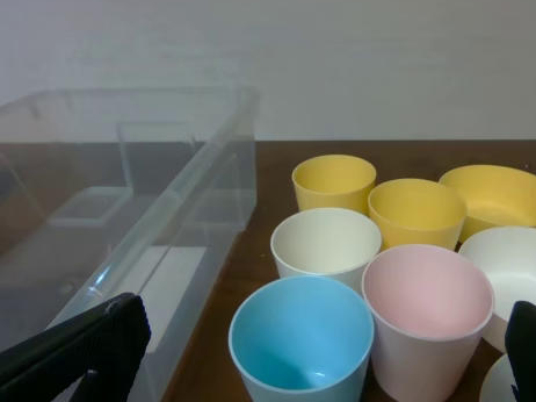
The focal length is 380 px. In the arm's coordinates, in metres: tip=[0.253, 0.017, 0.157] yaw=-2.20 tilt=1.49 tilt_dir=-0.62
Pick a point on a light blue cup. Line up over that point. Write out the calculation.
Light blue cup: at (303, 337)
Spot straight below the gripper: below the picture
Error right in the picture ≈ -0.023 m
Error up in the picture ≈ 0.105 m
Picture right, in the arm's axes = (cos(yaw), sin(yaw)) = (cos(-2.20), sin(-2.20)) = (-0.589, -0.808)
Picture up, in the arm's axes = (-sin(yaw), cos(yaw)) = (0.808, -0.589)
Move = error right × picture right + error up × picture up = -0.023 × (-0.589, -0.808) + 0.105 × (0.808, -0.589) = (0.098, -0.043) m
Target = tip + move = (0.253, 0.017) + (0.098, -0.043) = (0.351, -0.026) m
Distance to move = √(0.098² + (-0.043)²) = 0.107 m
Lined up before the move (within 0.02 m)? 0.107 ≥ 0.02, so no
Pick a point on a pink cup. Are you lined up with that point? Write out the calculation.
Pink cup: at (428, 316)
Spot straight below the gripper: below the picture
Error right in the picture ≈ 0.064 m
Error up in the picture ≈ 0.122 m
Picture right, in the arm's axes = (cos(yaw), sin(yaw)) = (cos(-2.20), sin(-2.20)) = (-0.589, -0.808)
Picture up, in the arm's axes = (-sin(yaw), cos(yaw)) = (0.808, -0.589)
Move = error right × picture right + error up × picture up = 0.064 × (-0.589, -0.808) + 0.122 × (0.808, -0.589) = (0.061, -0.124) m
Target = tip + move = (0.253, 0.017) + (0.061, -0.124) = (0.314, -0.107) m
Distance to move = √(0.061² + (-0.124)²) = 0.138 m
Lined up (within 0.02 m)? 0.138 ≥ 0.02, so no
